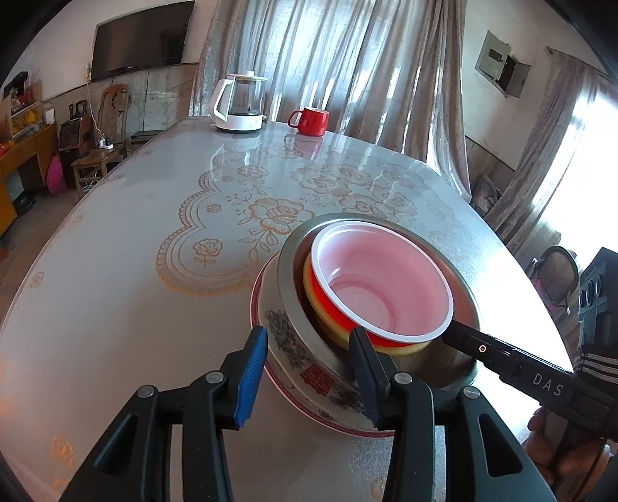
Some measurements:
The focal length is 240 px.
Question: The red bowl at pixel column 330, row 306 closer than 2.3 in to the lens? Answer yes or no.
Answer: No

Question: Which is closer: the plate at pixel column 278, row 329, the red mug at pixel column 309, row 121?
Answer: The plate

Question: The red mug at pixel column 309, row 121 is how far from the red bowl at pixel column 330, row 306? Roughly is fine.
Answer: 27 in

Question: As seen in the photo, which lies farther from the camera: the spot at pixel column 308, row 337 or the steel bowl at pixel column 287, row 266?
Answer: The steel bowl at pixel column 287, row 266

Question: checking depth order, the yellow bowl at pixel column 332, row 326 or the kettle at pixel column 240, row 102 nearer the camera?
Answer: The yellow bowl

